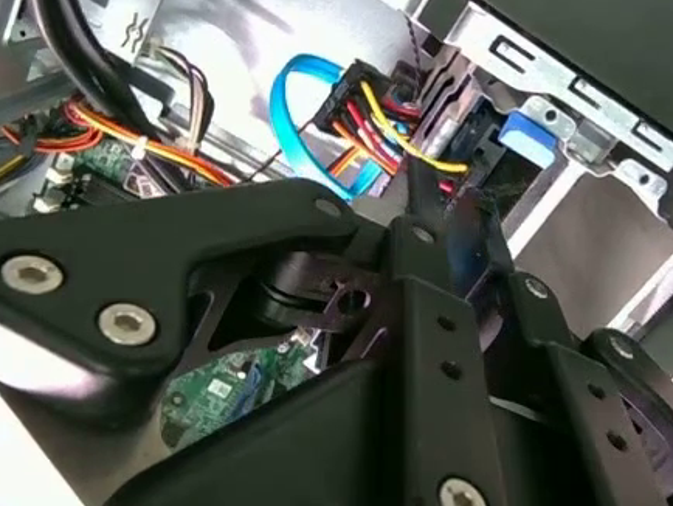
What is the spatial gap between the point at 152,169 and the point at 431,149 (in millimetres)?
136

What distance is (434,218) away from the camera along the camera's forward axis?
131 millimetres

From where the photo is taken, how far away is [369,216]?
124 millimetres

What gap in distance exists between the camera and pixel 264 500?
0.206 feet

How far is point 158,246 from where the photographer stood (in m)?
0.09

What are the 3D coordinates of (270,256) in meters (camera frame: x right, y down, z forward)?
(-0.011, 0.001, 0.105)

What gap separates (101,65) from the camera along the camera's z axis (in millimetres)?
232

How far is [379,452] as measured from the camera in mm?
73

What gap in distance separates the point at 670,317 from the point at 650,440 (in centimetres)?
9.1

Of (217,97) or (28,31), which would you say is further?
(217,97)

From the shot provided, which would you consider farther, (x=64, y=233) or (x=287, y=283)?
(x=287, y=283)

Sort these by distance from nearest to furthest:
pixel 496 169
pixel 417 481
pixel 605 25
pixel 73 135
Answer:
1. pixel 417 481
2. pixel 605 25
3. pixel 496 169
4. pixel 73 135

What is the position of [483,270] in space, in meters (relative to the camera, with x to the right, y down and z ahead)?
(0.032, 0.004, 0.130)

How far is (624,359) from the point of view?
11.3cm

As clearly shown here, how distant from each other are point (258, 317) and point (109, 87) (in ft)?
0.55

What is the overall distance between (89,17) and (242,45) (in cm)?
8.1

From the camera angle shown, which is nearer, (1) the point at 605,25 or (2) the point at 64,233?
(2) the point at 64,233

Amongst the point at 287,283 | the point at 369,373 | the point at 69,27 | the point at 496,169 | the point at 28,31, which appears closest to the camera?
the point at 369,373

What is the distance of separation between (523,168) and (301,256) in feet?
0.34

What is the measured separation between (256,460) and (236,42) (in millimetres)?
297

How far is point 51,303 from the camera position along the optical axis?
0.231 feet

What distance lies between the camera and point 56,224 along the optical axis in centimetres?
8.2

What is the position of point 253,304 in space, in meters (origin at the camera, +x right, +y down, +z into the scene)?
(-0.015, 0.009, 0.112)
